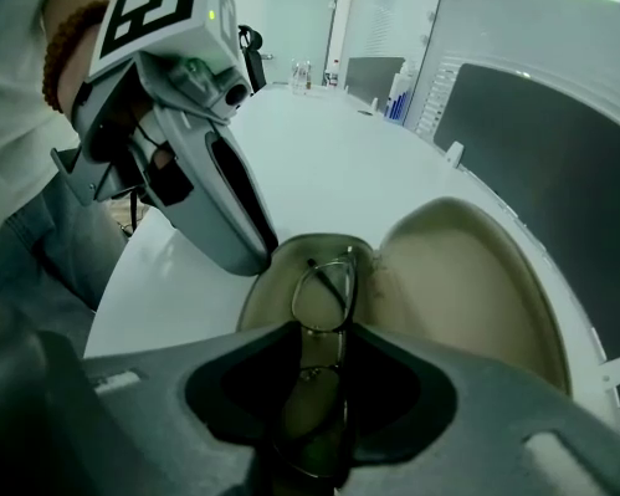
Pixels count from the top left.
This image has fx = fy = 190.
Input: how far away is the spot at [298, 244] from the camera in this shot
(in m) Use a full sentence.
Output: The camera sees the spot at [298, 244] at a depth of 0.137 metres.
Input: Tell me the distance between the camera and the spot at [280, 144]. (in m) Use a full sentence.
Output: From the lens, the spot at [280, 144] is about 0.331 metres away.
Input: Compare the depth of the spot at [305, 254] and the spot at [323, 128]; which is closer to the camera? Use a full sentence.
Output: Looking at the spot at [305, 254] and the spot at [323, 128], the camera sits closer to the spot at [305, 254].
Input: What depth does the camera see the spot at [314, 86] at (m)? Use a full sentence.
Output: From the lens, the spot at [314, 86] is about 1.153 metres away.
